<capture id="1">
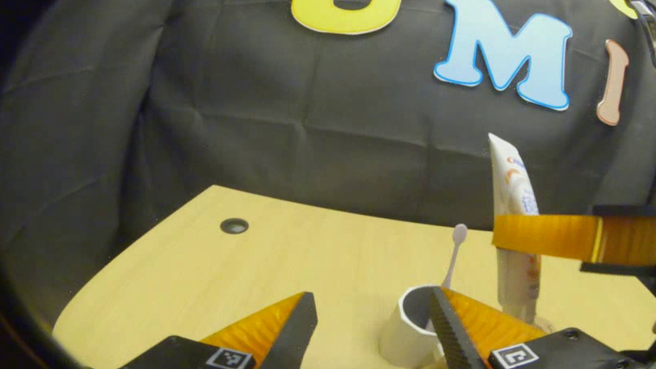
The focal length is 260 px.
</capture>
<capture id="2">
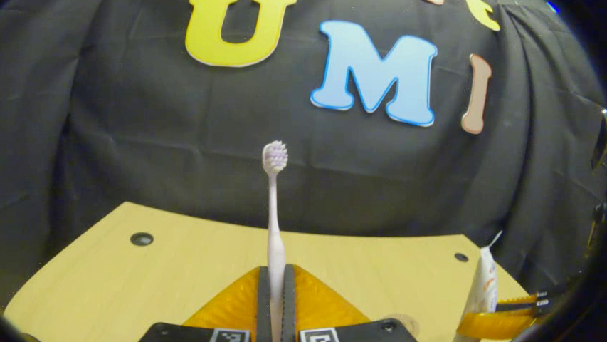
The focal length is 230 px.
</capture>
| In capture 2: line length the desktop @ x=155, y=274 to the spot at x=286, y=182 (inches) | 16.8 |
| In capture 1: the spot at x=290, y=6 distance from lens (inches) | 19.4 |
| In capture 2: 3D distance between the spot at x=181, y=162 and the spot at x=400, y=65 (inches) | 27.9 |
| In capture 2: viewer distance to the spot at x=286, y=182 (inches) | 24.8 |
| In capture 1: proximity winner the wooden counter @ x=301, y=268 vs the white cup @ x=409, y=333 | white cup |
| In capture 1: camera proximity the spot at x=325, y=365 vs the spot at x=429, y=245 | spot at x=325, y=365 |
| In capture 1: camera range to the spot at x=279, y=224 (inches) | 20.9 |
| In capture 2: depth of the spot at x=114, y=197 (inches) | 23.0 |
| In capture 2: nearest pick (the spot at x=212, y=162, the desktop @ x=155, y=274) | desktop @ x=155, y=274 |
